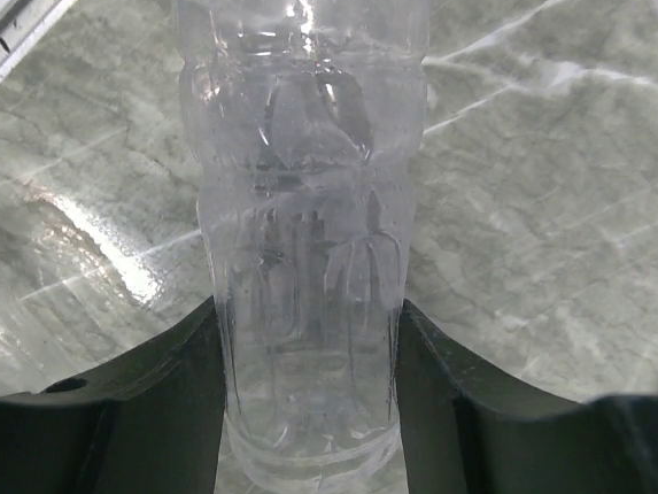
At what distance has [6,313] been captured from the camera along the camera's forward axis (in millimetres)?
165

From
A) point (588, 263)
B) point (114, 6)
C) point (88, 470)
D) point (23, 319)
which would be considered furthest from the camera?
point (588, 263)

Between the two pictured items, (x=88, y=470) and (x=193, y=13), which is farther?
(x=193, y=13)

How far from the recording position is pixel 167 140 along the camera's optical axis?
0.16 m

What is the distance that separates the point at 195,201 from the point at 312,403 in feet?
0.27

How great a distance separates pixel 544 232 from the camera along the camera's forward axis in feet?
0.63

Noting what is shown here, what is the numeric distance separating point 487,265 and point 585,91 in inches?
3.14

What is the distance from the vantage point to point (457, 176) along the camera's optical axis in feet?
0.58

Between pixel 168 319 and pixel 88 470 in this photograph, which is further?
pixel 168 319

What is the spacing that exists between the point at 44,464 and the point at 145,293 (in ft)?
0.46

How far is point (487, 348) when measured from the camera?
0.662 ft

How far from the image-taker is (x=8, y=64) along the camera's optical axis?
0.479 ft

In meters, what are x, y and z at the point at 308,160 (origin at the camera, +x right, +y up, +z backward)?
(-0.007, 0.030, -0.155)

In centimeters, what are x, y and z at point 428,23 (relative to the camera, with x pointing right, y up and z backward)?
(3.6, 8.1, -16.2)

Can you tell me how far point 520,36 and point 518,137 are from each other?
0.04 metres

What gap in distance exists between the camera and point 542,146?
0.592ft

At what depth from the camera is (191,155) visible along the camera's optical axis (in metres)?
0.16

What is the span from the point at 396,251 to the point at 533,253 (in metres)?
0.07

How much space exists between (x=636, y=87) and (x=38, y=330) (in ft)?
0.83

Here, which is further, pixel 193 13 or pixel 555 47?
pixel 555 47

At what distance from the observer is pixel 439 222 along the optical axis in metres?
0.18

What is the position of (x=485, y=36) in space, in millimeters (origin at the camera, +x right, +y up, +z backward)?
(58, 78, -166)

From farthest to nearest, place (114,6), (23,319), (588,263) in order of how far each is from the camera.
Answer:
(588,263) → (23,319) → (114,6)
